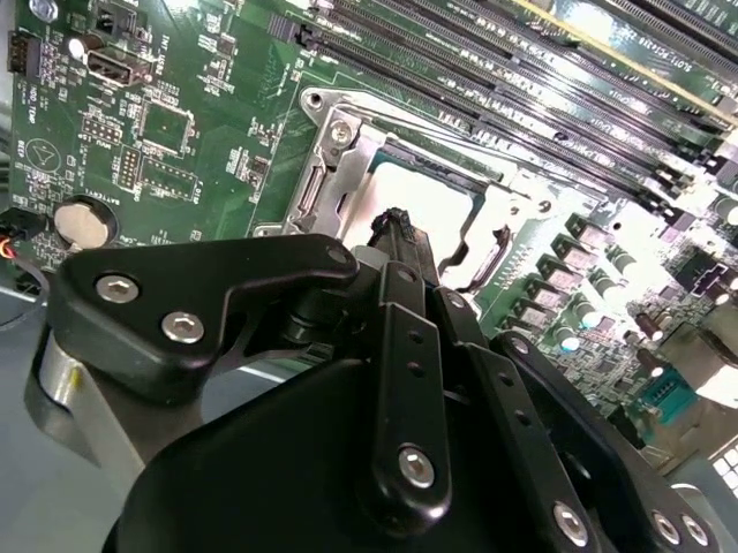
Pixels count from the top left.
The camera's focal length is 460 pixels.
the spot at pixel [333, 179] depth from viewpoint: 16.5 centimeters.
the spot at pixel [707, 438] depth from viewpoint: 20.1 centimeters.
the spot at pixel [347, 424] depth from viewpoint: 7.5 centimeters.
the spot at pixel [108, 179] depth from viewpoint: 17.2 centimeters.
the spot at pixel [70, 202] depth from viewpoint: 17.2 centimeters.
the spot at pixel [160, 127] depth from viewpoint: 16.2 centimeters.
